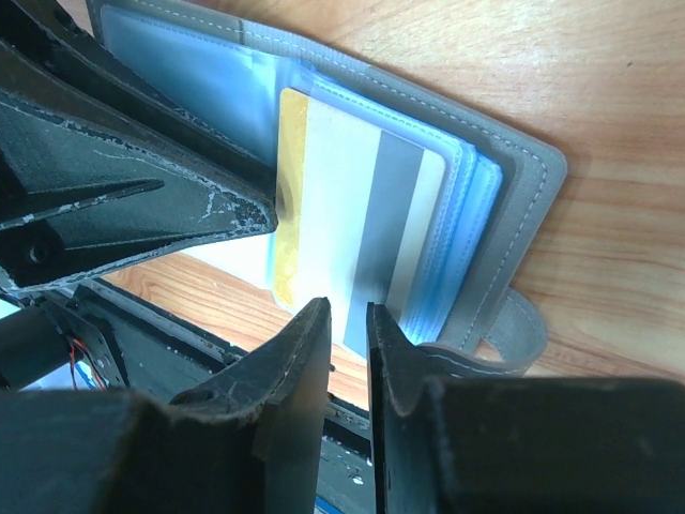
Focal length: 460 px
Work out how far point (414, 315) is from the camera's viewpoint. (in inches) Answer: 5.5
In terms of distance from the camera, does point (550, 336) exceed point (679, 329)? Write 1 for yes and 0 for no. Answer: 1
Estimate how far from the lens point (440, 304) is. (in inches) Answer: 5.3
